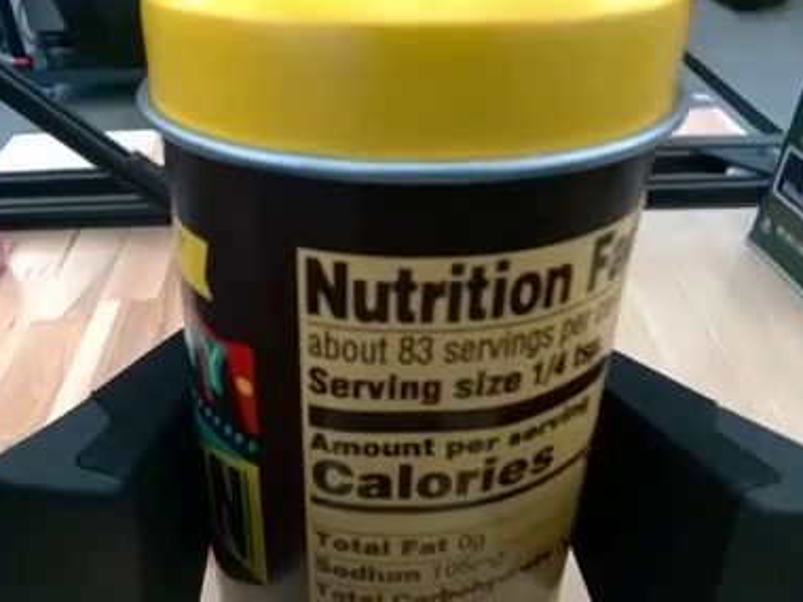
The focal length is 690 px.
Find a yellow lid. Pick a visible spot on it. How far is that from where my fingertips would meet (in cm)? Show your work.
Where the fingertips would meet: pixel (386, 344), depth ≈ 10.9 cm
Yellow lid: pixel (389, 43), depth ≈ 4.2 cm
Ahead = object depth − fingertip depth = 4.2 − 10.9 = -6.7 cm
Right of the fingertips ≈ -0.6 cm
Down from the fingertips ≈ -3.0 cm
Straight-line distance = √(ahead² + right² + down²) = √((-6.7)² + (-0.6)² + (-3.0)²) = 7.4 cm
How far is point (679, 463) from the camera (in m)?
0.067
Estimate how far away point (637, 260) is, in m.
0.286
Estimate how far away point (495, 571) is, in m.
0.066
